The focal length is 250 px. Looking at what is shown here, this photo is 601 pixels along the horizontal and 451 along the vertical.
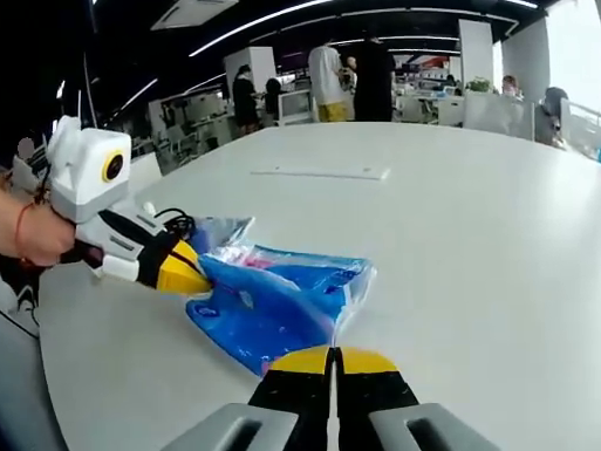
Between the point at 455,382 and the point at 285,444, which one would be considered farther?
the point at 455,382

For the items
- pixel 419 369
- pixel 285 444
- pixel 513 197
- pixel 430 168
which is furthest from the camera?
pixel 430 168

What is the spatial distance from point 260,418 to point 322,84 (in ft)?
9.35

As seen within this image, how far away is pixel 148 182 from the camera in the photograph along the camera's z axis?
1822 millimetres

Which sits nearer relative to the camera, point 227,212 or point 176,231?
point 176,231

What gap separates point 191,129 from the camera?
448.9 centimetres

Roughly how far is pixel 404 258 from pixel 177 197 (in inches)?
19.90

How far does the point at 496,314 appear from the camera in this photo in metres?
0.14

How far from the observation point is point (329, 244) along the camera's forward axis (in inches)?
10.66

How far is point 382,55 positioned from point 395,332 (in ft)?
8.69

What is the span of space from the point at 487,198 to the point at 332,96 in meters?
2.57

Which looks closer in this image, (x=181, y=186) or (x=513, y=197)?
(x=513, y=197)

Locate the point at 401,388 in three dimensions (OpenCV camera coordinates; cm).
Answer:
(3.2, 5.4, 6.3)

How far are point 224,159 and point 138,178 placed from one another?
1508 millimetres

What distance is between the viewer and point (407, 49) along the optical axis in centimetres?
416.4

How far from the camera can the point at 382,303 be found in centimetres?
18.7

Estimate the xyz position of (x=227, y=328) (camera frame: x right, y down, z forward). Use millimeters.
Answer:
(-56, 75, 167)

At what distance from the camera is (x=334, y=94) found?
244.6 cm

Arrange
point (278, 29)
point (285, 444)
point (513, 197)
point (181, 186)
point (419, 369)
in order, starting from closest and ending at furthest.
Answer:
point (285, 444)
point (419, 369)
point (513, 197)
point (181, 186)
point (278, 29)

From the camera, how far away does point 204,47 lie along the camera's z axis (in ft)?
13.41

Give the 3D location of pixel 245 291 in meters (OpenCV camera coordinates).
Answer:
(-0.041, 0.048, 0.175)

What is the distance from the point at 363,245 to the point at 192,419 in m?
0.23

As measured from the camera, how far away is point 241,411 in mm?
54
